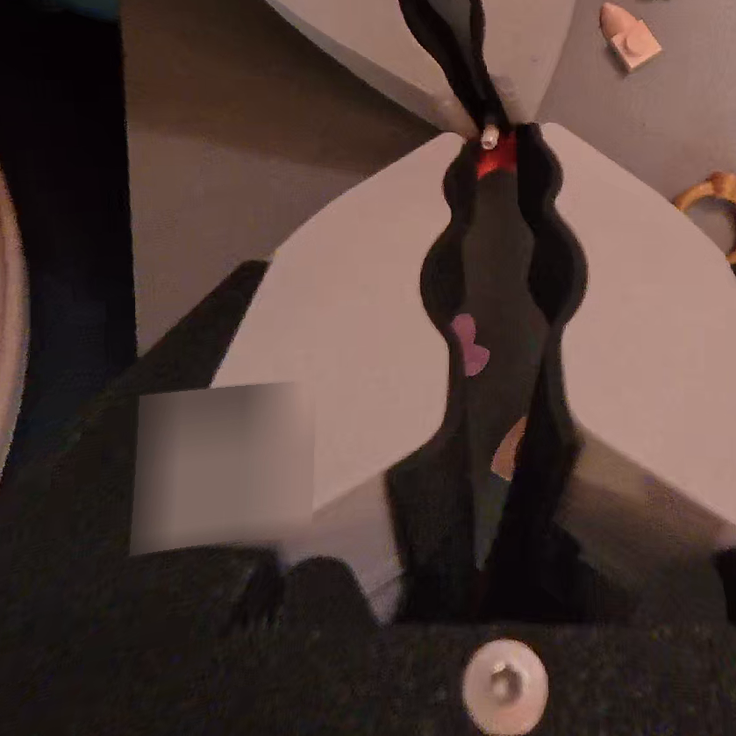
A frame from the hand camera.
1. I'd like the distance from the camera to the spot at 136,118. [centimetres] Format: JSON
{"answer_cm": 15.6}
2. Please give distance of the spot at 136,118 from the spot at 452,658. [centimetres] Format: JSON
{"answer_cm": 13.6}
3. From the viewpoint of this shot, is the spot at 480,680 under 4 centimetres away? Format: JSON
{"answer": false}
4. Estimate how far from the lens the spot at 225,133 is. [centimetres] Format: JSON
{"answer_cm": 15.2}
